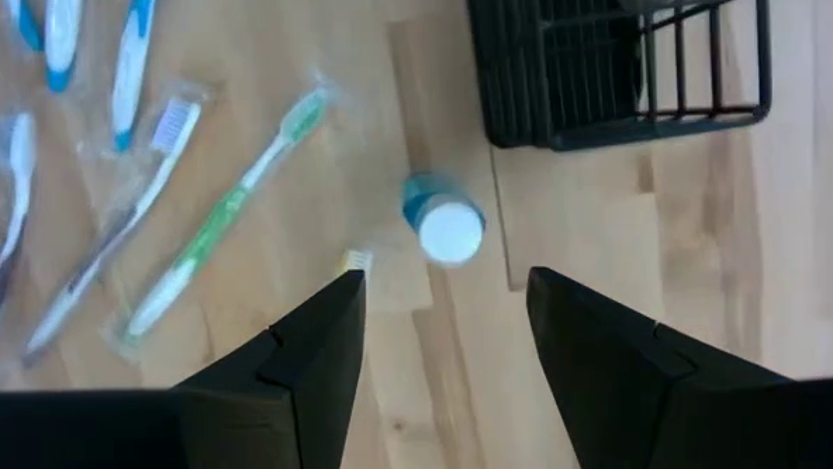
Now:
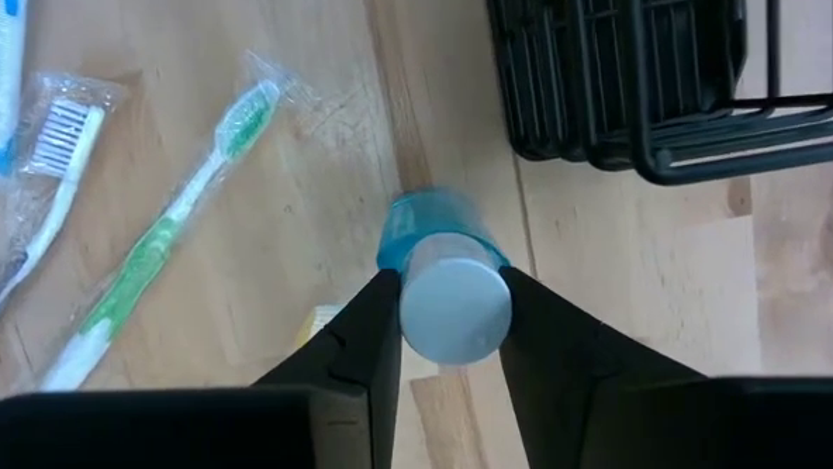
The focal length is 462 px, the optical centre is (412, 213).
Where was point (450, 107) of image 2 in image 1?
[446, 112]
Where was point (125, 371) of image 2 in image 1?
[200, 301]
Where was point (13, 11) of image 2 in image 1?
[142, 34]
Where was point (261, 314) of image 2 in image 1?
[304, 259]
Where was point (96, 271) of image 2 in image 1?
[184, 224]
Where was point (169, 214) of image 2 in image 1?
[243, 182]
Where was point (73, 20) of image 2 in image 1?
[182, 42]
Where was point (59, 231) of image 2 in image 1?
[159, 194]
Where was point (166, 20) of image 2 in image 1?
[248, 44]
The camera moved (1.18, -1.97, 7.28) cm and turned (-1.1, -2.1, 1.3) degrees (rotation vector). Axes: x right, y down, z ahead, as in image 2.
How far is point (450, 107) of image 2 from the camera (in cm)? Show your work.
In image 1: (446, 112)
Lens distortion: small
Corrected for the turn = (446, 112) rotated by (1.1, 2.1, -1.3) degrees = (461, 101)
Parallax in x = 461 - 450 = 11 px
Pixels from centre = 461 - 412 = 49 px
Depth = (focal length * move right - pixels from centre * move ahead) / parallax = (462 * 1.18 - 49 * 7.28) / 11 = (545.16 - 356.72) / 11 = 188.44 / 11 = 17.1 cm
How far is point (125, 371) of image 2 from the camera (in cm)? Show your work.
In image 1: (200, 301)
Lens distortion: small
Corrected for the turn = (200, 301) rotated by (1.1, 2.1, -1.3) degrees = (223, 295)
Parallax in x = 223 - 125 = 98 px
Pixels from centre = 223 - 412 = -189 px
Depth = (focal length * move right - pixels from centre * move ahead) / parallax = (462 * 1.18 - (-189) * 7.28) / 98 = (545.16 - (-1375.92)) / 98 = 1921.08 / 98 = 19.6 cm
